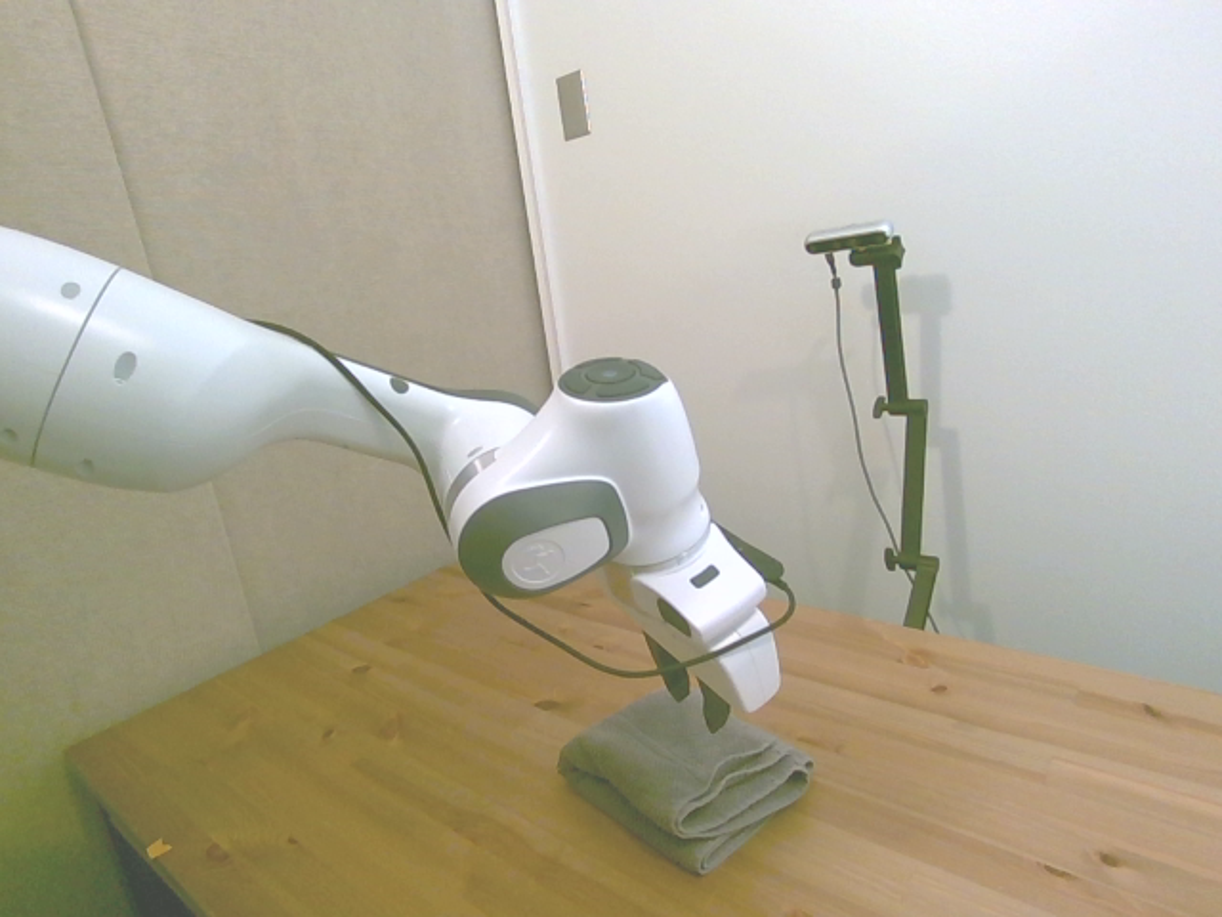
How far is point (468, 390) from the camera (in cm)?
57.0
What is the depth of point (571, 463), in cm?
46.6
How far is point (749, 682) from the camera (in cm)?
51.8
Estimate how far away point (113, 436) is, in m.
0.35
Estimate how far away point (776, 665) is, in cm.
52.9
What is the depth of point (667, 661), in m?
0.65
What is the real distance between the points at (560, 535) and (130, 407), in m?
0.23
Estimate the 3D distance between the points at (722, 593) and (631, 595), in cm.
7.0
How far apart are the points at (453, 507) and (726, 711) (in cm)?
31.1
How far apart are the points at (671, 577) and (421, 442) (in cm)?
20.3
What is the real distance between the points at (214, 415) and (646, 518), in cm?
25.9
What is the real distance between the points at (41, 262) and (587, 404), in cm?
27.7
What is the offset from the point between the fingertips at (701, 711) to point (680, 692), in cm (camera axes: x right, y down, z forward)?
-1.8, -1.6, 0.3
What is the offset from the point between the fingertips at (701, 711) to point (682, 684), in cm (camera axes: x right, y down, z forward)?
-1.7, -2.3, 0.1
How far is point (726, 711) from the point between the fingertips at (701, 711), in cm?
3.5
